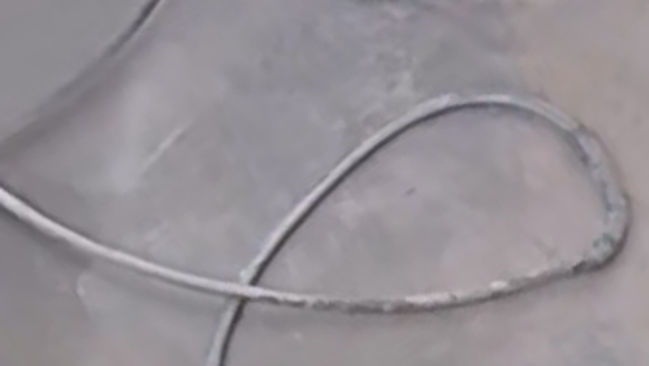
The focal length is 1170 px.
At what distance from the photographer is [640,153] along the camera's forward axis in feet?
2.057

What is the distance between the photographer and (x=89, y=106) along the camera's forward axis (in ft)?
2.154

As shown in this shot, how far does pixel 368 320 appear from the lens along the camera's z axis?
0.605m

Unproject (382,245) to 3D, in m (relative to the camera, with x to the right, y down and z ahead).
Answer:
(0.031, 0.034, 0.628)

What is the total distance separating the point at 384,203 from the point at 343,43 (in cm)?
9.8

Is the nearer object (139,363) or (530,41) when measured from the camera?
(139,363)

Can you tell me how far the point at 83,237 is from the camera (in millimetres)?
624

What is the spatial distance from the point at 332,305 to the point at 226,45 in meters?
0.166

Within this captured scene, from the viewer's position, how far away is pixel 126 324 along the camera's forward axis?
2.032 feet

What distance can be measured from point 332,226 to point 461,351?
97 millimetres

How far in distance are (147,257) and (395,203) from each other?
0.444ft

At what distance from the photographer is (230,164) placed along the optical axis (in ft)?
2.130

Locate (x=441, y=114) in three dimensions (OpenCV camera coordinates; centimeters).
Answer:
(6.5, -3.8, 64.6)

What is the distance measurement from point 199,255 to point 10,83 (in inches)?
8.08

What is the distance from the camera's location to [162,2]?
67.4cm

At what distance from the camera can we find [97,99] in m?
0.658

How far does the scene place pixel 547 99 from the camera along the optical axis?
25.57 inches

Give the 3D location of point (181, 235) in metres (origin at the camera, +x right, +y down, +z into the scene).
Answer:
(-0.076, 0.028, 0.634)

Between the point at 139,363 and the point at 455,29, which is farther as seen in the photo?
the point at 455,29

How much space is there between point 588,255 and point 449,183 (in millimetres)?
84
